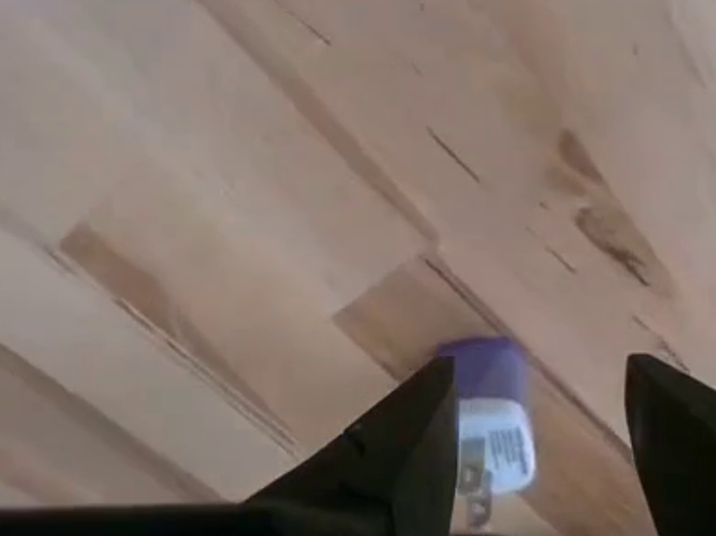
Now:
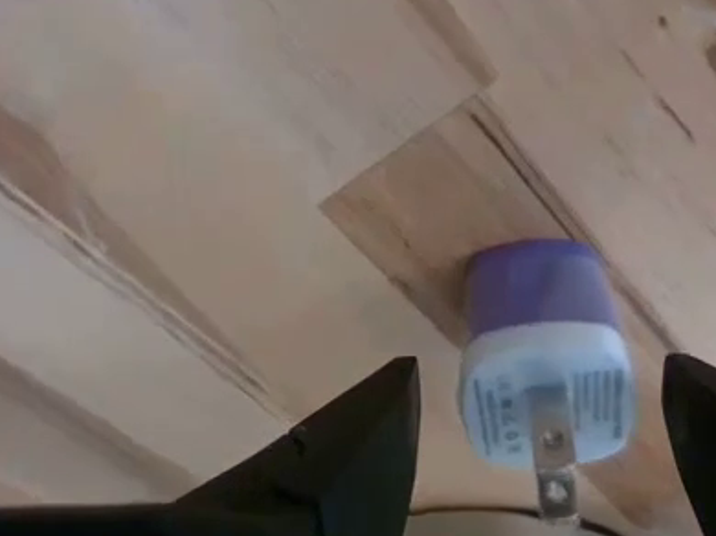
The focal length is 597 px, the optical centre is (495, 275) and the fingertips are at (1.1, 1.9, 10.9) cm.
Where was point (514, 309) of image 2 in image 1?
[462, 384]
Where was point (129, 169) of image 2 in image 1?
[210, 299]
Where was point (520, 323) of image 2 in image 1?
[462, 396]
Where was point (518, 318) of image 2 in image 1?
[459, 393]
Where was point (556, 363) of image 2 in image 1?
[483, 423]
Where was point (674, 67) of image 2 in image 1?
[555, 230]
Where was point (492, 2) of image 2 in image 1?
[433, 196]
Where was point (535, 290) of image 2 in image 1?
[475, 372]
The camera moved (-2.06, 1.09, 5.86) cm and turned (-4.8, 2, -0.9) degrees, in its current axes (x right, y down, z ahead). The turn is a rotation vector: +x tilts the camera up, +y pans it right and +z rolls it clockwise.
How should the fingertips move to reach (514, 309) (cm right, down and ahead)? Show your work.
In image 1: (462, 384)
Lens distortion: small
With the camera's turn undone = (462, 384) rotated by (4.8, -2, 0.9) degrees = (440, 333)
Shift in x = 440 − 514 = -74 px
Pixels from centre = 440 − 495 = -55 px
Depth = (focal length × move right − pixels from centre × move ahead) / shift = (597 × (-2.06) − (-55) × 5.86) / (-74) = (-1229.82 − (-322.3)) / (-74) = -907.52 / (-74) = 12.3 cm
Right of the camera = (x − centre x) × depth / focal length = (514 − 495) × 12.3 / 597 = 0.4 cm
Down from the camera = (y − centre y) × depth / focal length = (309 − 275) × 12.3 / 597 = 0.7 cm
Offset = (right, down, depth) − fingertips = (0.4, 0.7, 12.3) − (1.1, 1.9, 10.9) = (-0.7, -1.2, 1.4) cm
Between the fingers? no
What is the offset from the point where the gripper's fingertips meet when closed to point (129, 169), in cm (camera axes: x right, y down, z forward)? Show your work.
In image 1: (210, 299)
Lens distortion: small
With the camera's turn undone = (210, 299) rotated by (4.8, -2, 0.9) degrees = (184, 244)
Shift in y = 244 − 169 = 75 px
Pixels from centre = 244 − 275 = -31 px
Depth = (focal length × move down − pixels from centre × move ahead) / shift = (597 × 1.09 − (-31) × 5.86) / 75 = (650.73 − (-181.66)) / 75 = 832.39 / 75 = 11.1 cm
Right of the camera = (x − centre x) × depth / focal length = (129 − 495) × 11.1 / 597 = -6.8 cm
Down from the camera = (y − centre y) × depth / focal length = (169 − 275) × 11.1 / 597 = -2.0 cm
Offset = (right, down, depth) − fingertips = (-6.8, -2.0, 11.1) − (1.1, 1.9, 10.9) = (-7.9, -3.9, 0.2) cm
Between the fingers? no
